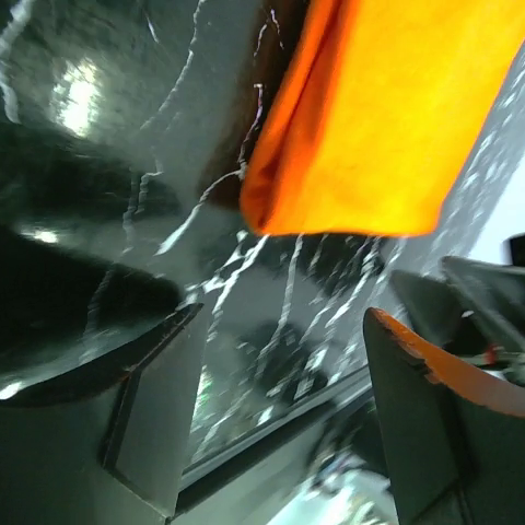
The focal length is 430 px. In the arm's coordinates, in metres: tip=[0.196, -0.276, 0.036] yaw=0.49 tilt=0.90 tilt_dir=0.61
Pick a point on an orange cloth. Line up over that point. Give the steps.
Orange cloth: pixel (387, 95)
Spot straight below the gripper: (222, 281)
Offset right in the image ≈ 0.087 m
Offset up in the image ≈ 0.048 m
Image right, in the arm's axes = (cos(yaw), sin(yaw)) = (cos(0.49), sin(0.49)) = (0.882, 0.471)
Image up, in the arm's axes = (-sin(yaw), cos(yaw)) = (-0.471, 0.882)
Move = offset right · image right + offset up · image up = 0.087 · (0.882, 0.471) + 0.048 · (-0.471, 0.882) = (0.054, 0.083) m
Target = tip + move = (0.196, -0.276) + (0.054, 0.083) = (0.250, -0.193) m
Length of the move = √(0.054² + 0.083²) = 0.099 m
Lined up before the move (within 0.02 m)? 0.099 ≥ 0.02, so no
